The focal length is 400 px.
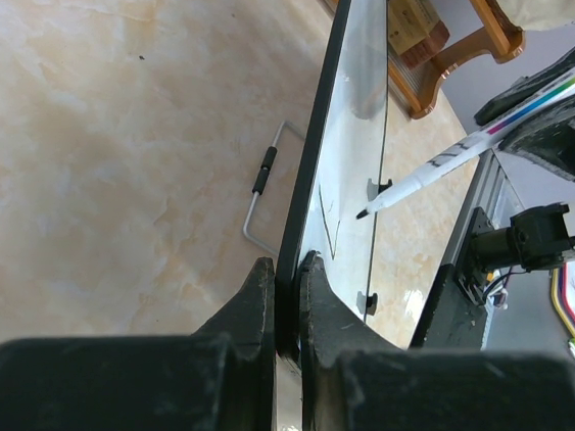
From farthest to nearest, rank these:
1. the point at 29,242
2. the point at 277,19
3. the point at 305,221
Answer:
the point at 277,19, the point at 29,242, the point at 305,221

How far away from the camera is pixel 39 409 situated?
3.1cm

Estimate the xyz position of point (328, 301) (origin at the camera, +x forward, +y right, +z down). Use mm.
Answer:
(99, 10, 21)

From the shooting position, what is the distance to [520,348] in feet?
0.110

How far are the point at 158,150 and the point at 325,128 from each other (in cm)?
21.4

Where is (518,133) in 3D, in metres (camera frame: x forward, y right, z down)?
(0.174, 0.101, -0.036)

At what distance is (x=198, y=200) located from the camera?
13.43 inches

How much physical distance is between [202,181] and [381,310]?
260mm

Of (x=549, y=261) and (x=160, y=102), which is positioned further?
(x=549, y=261)

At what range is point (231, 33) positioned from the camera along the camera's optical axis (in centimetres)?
42.4

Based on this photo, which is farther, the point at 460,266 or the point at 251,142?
the point at 460,266

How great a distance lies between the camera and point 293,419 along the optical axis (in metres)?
0.346

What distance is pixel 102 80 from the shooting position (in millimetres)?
312

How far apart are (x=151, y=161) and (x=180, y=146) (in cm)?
3.2

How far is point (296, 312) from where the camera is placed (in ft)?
0.372

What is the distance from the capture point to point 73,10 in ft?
1.021

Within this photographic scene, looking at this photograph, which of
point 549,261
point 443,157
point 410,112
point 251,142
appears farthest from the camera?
point 410,112

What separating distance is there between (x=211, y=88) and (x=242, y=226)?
0.453 ft

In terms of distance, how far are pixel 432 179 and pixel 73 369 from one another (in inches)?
7.32

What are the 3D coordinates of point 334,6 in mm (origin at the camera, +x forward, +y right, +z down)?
(585, 69, -308)

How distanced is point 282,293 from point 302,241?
2.2 cm

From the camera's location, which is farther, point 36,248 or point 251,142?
point 251,142

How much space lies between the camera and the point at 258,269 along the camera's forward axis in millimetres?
132
